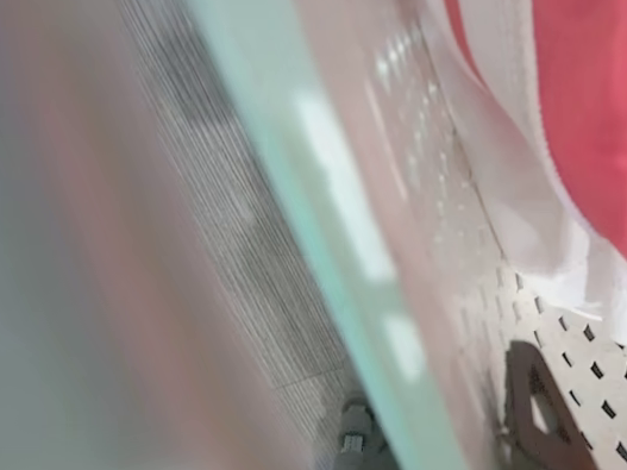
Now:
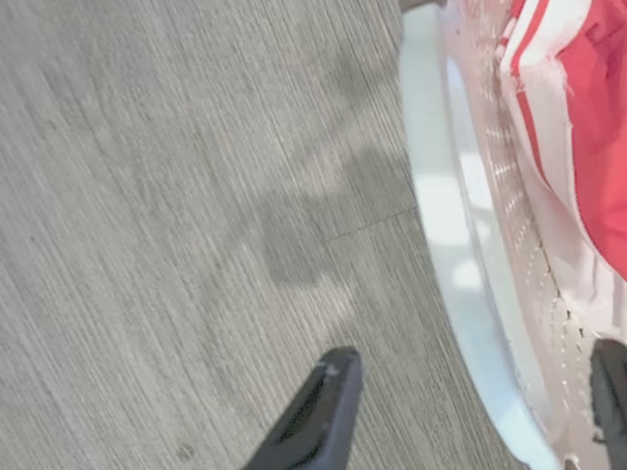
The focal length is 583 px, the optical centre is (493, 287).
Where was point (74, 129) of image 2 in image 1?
out of view
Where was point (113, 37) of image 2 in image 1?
out of view
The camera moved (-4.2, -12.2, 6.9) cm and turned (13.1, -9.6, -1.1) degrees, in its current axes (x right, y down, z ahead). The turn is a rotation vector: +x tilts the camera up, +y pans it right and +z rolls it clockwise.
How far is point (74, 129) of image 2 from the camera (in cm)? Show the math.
Same point in image 1: out of view, so can't triangulate
Estimated depth ≈ 29.3 cm
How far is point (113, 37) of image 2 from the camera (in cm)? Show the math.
Same point in image 1: out of view, so can't triangulate
Estimated depth ≈ 28.1 cm
